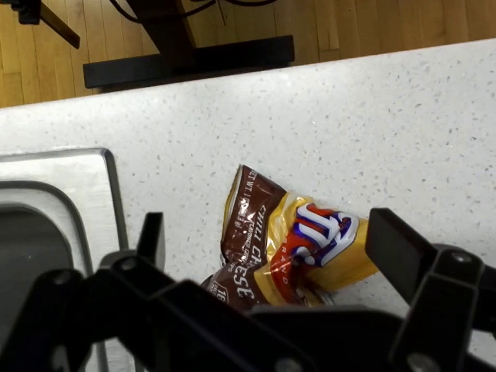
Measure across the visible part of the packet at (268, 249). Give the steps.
Actual span ≈ 8.9 cm
Edge pixels: (222, 229), (348, 285)
Span in the image = √((348 − 222)² + (285 − 229)²) = 138 px
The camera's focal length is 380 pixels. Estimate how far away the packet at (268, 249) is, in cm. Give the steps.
Depth = focal length × actual span ÷ span in the image = 380 × 8.9 ÷ 138 = 24.5 cm
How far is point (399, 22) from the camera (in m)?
1.082
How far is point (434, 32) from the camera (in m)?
1.072
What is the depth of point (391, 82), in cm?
27.4
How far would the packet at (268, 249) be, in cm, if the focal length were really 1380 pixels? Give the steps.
Depth = focal length × actual span ÷ span in the image = 1380 × 8.9 ÷ 138 = 89.0 cm
